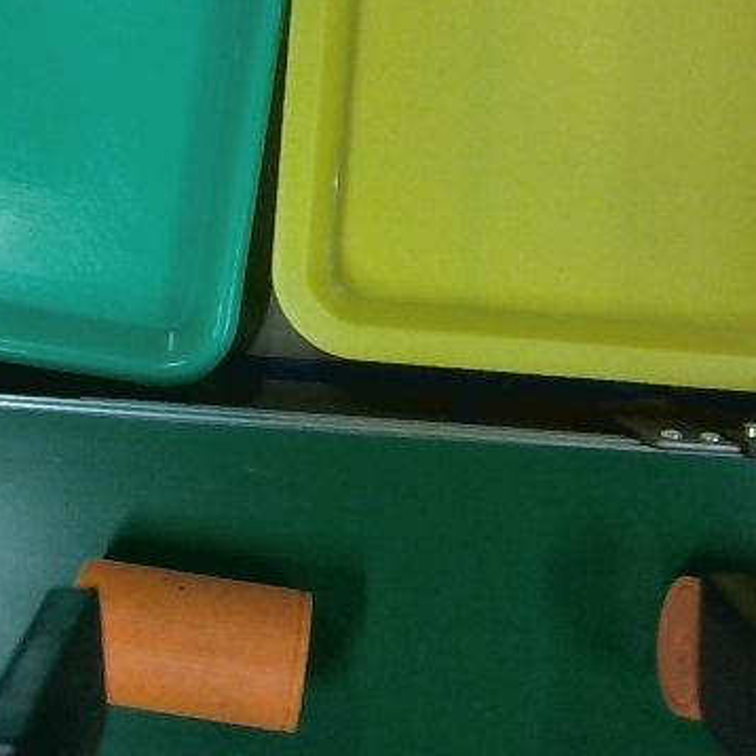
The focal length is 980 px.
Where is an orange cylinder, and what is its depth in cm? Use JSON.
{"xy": [212, 649], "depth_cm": 32.4}
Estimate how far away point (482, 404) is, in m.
0.425
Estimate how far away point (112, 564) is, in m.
0.346
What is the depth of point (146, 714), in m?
0.359
